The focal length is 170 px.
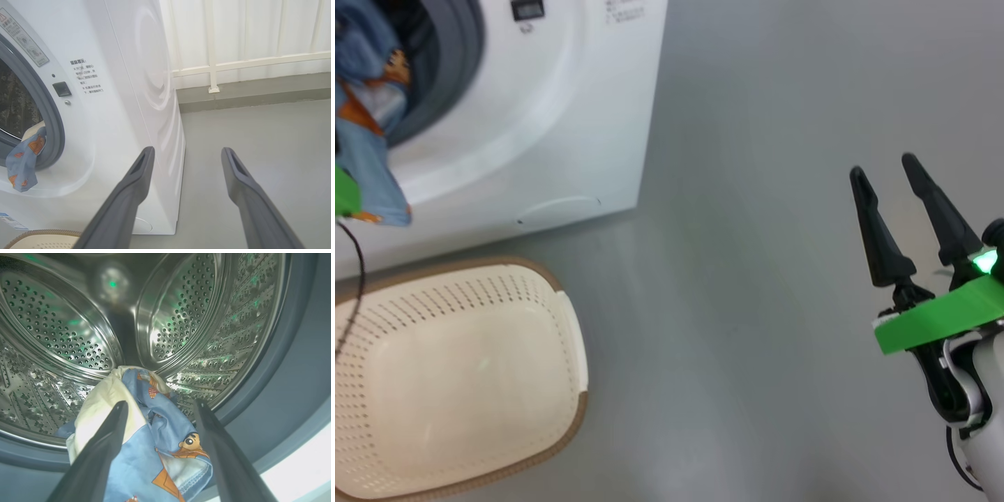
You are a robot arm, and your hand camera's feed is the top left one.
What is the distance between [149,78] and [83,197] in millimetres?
305

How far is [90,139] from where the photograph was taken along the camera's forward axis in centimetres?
30.7

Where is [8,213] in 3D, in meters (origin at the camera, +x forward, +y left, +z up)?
(0.518, 0.468, -0.264)

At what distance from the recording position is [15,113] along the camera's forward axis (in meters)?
0.546

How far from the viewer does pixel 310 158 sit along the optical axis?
554 millimetres

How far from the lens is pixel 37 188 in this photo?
0.432m

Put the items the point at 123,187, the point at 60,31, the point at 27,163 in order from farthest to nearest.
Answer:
the point at 27,163, the point at 60,31, the point at 123,187

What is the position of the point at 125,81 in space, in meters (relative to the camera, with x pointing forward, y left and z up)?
(0.259, 0.061, 0.064)

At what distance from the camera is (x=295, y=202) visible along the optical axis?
44.8cm

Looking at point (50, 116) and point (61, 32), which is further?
point (50, 116)

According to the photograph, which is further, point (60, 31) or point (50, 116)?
point (50, 116)

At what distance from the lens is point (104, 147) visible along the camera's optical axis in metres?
0.297

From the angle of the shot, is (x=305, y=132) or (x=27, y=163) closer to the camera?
(x=27, y=163)

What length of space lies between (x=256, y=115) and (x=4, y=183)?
3.271 ft

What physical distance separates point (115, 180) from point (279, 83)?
3.517 feet

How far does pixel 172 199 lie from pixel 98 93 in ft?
1.110

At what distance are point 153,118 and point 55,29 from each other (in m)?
0.217

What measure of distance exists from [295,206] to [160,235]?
39.4cm

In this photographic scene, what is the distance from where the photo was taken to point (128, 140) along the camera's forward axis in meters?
0.280

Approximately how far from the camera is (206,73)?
1.032 metres

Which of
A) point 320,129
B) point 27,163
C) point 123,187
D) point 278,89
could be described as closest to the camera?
point 123,187

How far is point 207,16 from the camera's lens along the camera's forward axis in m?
0.834

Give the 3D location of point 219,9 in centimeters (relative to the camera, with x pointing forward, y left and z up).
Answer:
(84.1, -28.2, 60.1)
